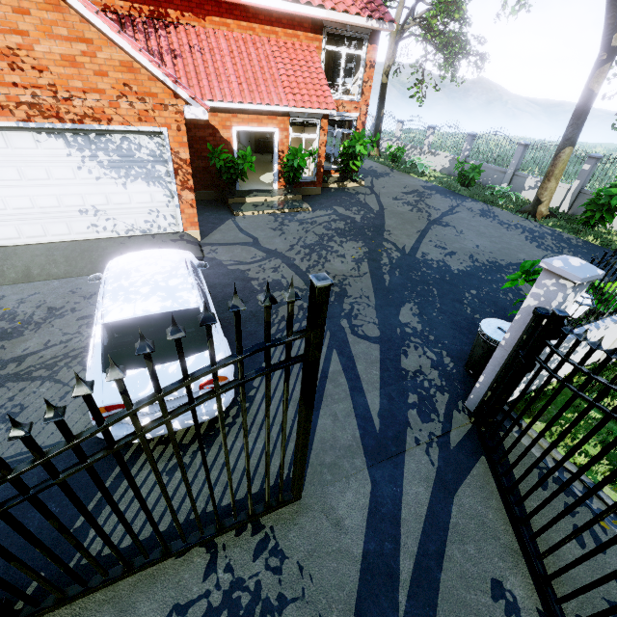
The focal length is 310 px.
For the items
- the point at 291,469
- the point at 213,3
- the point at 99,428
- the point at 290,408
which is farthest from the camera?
the point at 213,3

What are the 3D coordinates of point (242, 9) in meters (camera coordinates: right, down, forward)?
(-2.37, -10.76, 11.09)

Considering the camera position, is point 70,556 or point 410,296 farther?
point 410,296

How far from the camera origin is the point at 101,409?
3271mm

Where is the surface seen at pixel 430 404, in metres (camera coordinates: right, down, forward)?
(1.92, 1.51, 4.86)

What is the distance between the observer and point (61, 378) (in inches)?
186

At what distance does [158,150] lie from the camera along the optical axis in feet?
24.7

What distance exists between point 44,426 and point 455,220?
13.7m

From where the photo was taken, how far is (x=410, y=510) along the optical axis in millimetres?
3594

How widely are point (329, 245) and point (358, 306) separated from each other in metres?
3.26

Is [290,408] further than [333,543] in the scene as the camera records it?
Yes

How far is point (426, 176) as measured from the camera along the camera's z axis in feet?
63.0

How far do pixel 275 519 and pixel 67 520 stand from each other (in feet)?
7.14

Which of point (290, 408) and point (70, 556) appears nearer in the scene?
point (70, 556)

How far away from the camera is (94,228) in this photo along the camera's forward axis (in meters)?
7.88

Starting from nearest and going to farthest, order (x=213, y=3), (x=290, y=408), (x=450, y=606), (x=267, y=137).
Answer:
(x=450, y=606)
(x=290, y=408)
(x=213, y=3)
(x=267, y=137)

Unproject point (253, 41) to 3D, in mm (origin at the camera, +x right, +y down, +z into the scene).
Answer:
(-2086, -10031, 11609)

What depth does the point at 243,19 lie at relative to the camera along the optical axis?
1126 centimetres

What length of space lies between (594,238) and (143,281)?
15.9 metres

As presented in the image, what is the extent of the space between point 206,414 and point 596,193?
50.4 ft

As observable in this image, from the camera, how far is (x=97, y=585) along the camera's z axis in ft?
8.99

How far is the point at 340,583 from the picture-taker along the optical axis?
118 inches

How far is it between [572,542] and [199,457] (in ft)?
14.5
